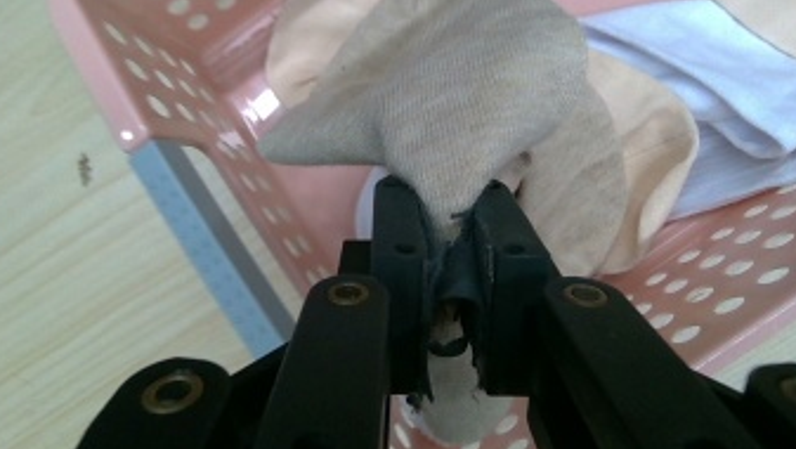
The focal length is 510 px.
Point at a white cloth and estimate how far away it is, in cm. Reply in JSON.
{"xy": [785, 112], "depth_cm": 18.0}
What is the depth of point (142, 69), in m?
0.17
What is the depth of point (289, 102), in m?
0.23
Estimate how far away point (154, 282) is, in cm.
23.9
